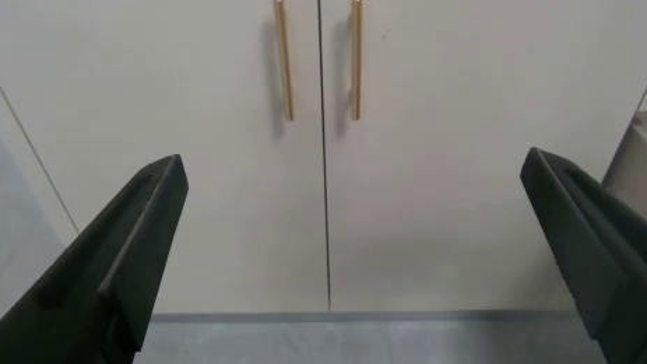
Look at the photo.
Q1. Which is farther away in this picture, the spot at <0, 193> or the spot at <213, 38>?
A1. the spot at <0, 193>

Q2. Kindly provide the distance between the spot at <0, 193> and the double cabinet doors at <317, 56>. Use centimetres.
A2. around 47.4 cm

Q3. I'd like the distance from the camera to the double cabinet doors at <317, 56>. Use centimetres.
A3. around 53.9 cm

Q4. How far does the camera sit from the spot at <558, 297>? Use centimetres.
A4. around 84.5 cm

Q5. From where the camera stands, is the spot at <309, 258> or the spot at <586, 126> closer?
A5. the spot at <586, 126>

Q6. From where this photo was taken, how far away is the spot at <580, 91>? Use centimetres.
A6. around 56.8 cm

